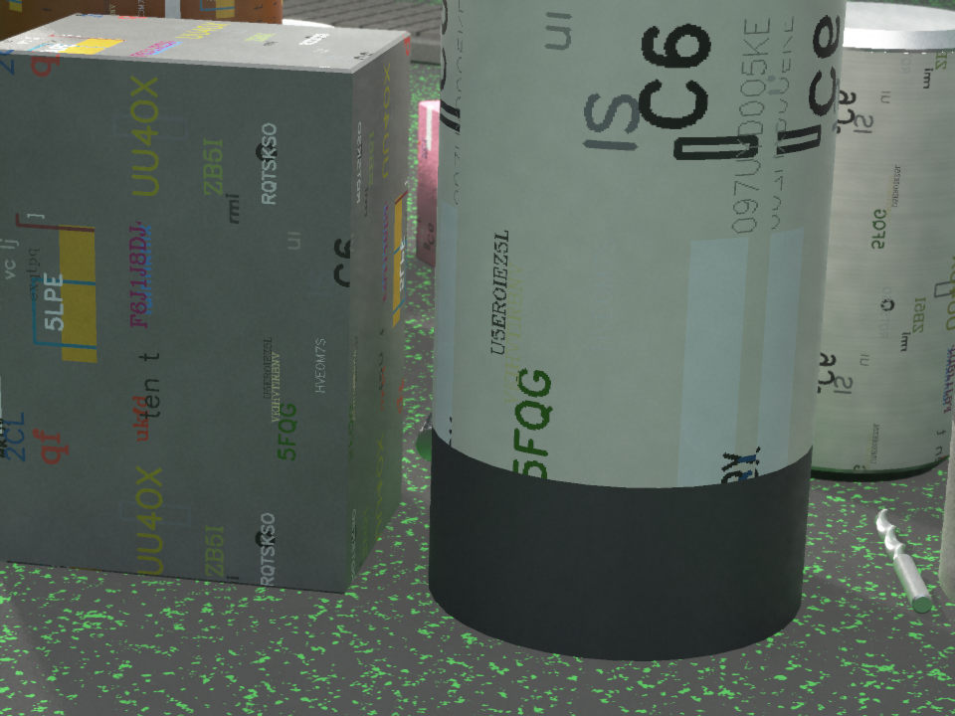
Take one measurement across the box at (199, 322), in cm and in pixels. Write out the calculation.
Physical size ≈ 13.4 cm
Opposite edges: (194, 579), (206, 20)
Size in the image = √((206 − 194)² + (579 − 20)²) = 559 px
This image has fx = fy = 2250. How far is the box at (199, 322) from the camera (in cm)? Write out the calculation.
Distance = focal length × physical size ÷ size in the image = 2250 × 13.4 ÷ 559 = 53.9 cm
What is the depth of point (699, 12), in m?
0.451
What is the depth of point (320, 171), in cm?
49.4
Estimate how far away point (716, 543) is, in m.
0.486
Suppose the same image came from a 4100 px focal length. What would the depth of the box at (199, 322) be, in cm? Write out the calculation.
Distance = focal length × physical size ÷ size in the image = 4100 × 13.4 ÷ 559 = 98.3 cm
